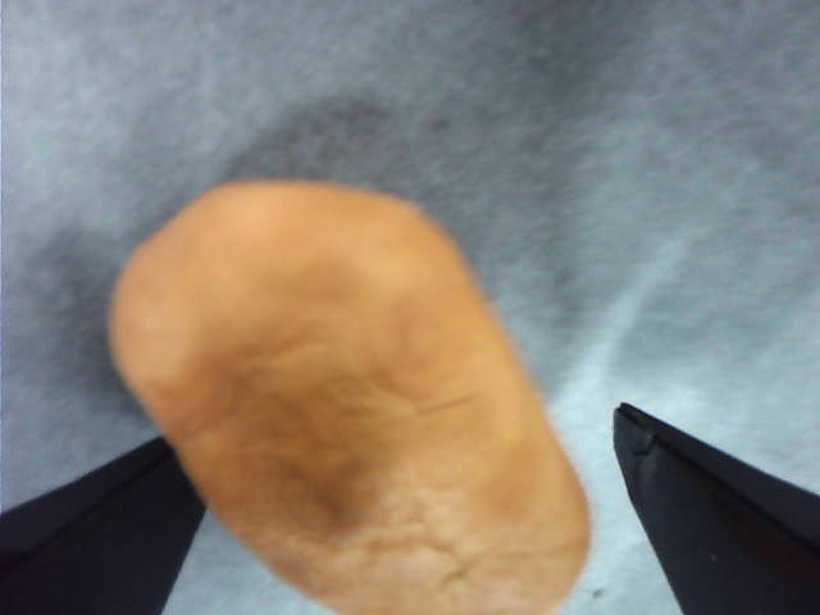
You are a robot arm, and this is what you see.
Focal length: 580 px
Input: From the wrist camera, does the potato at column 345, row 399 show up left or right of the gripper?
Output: Left, no doubt.
